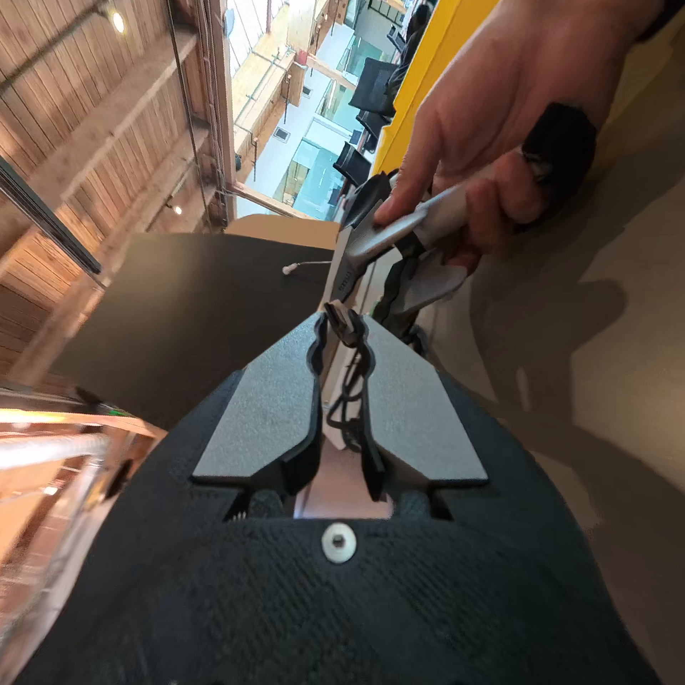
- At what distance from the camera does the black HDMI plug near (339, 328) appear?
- 13 centimetres
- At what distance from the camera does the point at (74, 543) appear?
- 481 centimetres
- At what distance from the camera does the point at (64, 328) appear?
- 339 centimetres
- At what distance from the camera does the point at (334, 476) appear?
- 38 centimetres
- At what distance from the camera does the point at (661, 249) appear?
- 12 centimetres
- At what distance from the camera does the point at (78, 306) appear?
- 349 centimetres
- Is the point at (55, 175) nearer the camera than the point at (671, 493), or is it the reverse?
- the point at (671, 493)
